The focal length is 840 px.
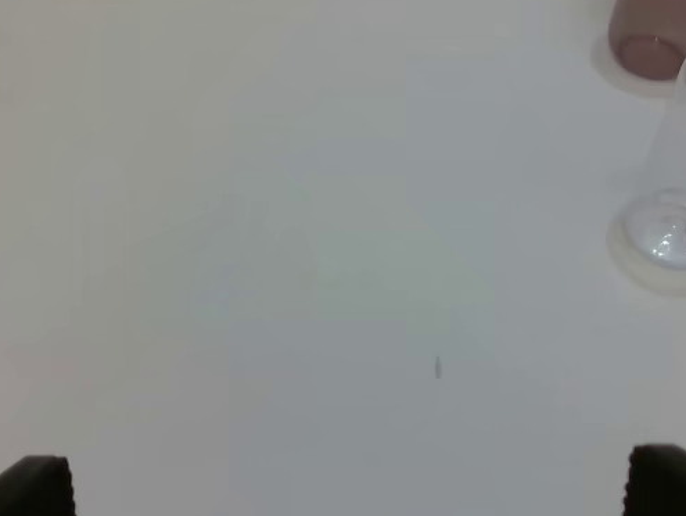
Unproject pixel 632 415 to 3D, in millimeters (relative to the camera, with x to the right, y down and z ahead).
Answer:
(132, 72, 392)

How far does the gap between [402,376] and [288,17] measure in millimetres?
292

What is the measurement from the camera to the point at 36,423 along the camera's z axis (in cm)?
37.5

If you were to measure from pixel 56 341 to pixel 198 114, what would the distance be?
176mm

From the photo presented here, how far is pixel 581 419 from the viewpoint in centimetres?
38.9

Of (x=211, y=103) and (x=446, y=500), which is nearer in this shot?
(x=446, y=500)

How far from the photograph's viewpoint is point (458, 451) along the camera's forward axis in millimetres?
376

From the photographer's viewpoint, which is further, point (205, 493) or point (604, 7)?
point (604, 7)

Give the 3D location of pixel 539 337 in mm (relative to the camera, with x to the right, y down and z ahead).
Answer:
(96, 39, 417)

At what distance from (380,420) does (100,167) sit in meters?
0.222

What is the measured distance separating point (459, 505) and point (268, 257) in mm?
160

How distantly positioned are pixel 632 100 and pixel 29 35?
39.0 centimetres

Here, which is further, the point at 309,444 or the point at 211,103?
the point at 211,103

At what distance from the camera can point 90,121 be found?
0.504m

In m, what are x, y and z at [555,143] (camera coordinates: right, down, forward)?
(0.126, -0.068, 0.508)

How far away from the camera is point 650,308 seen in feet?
1.416

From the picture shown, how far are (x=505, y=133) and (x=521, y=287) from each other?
0.384 ft

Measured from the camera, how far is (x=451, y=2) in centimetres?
59.7

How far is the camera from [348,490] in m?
0.362

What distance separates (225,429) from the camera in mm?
377

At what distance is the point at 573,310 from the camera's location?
429mm
